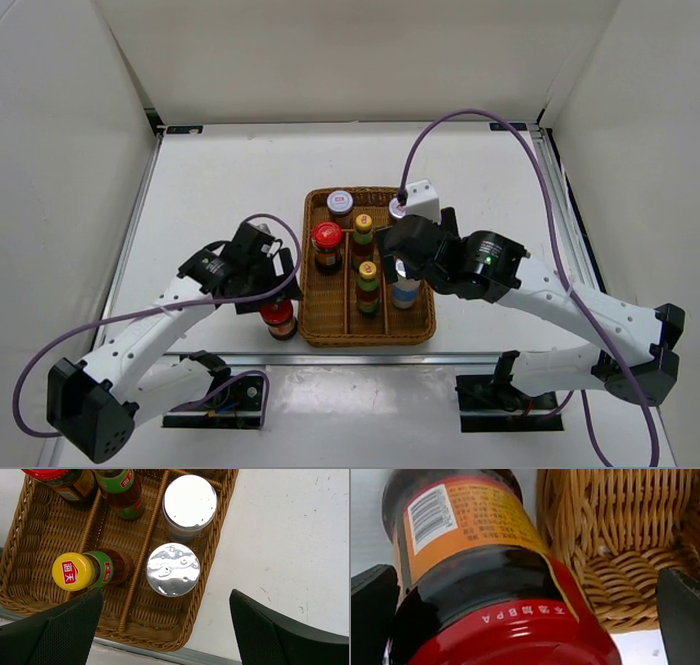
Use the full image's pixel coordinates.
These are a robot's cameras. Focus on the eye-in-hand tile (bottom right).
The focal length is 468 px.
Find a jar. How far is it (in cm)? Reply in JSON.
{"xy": [482, 593], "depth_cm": 12.3}
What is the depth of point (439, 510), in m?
0.166
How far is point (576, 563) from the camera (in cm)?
20.7
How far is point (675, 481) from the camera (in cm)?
26.9
